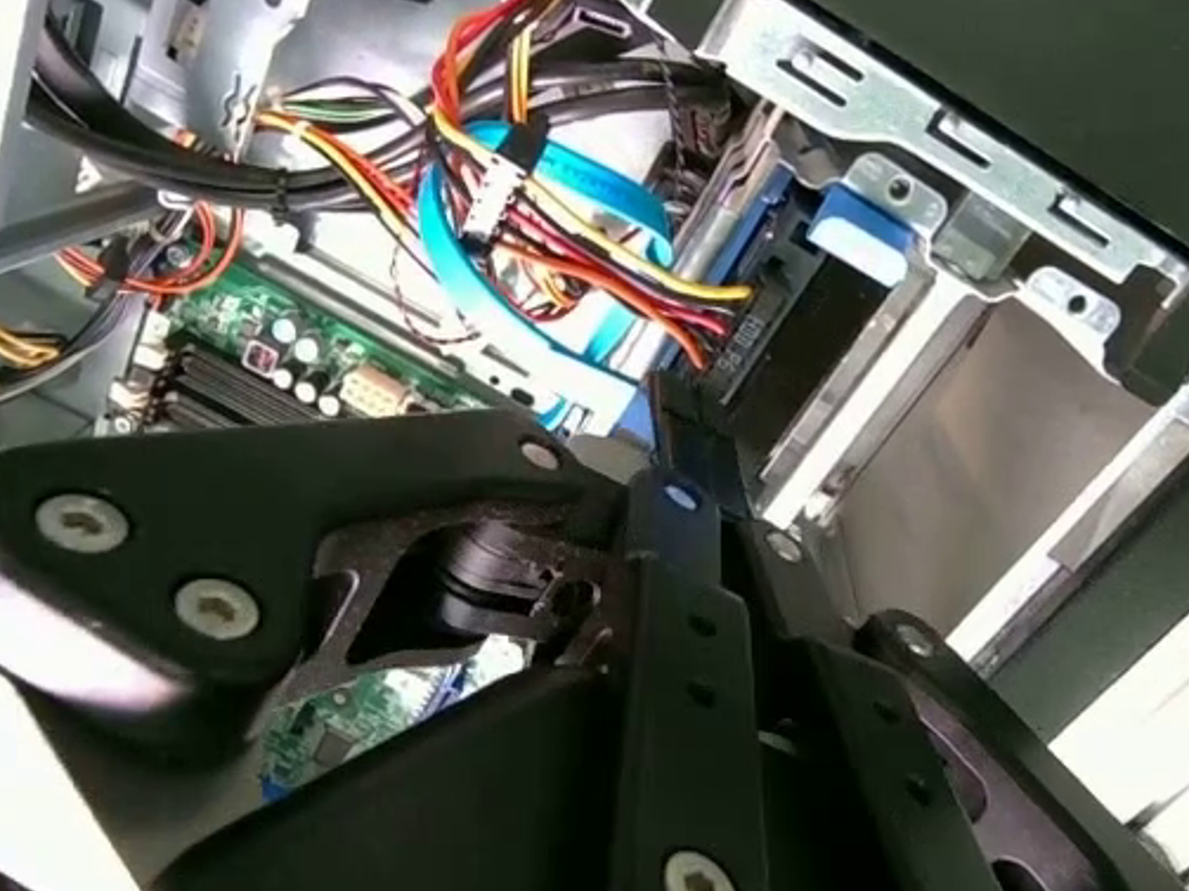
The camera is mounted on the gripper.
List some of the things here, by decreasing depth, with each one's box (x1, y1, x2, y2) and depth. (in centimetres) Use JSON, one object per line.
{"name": "green motherboard", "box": [262, 669, 449, 799], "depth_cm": 40.9}
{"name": "green motherboard", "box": [165, 265, 487, 416], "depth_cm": 32.1}
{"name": "black cable connector", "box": [85, 241, 132, 303], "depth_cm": 27.7}
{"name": "black cable connector", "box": [496, 113, 548, 175], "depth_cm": 14.7}

